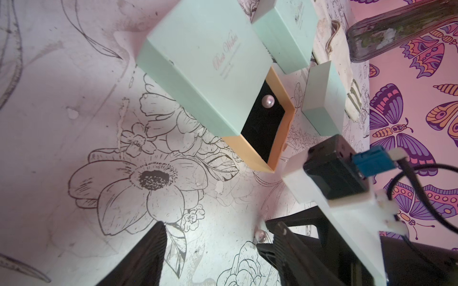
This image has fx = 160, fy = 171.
right shift needed to reach the mint drawer-style jewelry box at (205, 66)?
Answer: No
How much further along its pointing direction must the tool tip go to reach the level of the mint drawer-style jewelry box at (205, 66), in metres?
Answer: About 0.067 meters
How much up-down offset separates the mint drawer-style jewelry box at (205, 66) from the TCP's approach line in the tool frame, in metres?
Answer: Up 0.080 meters
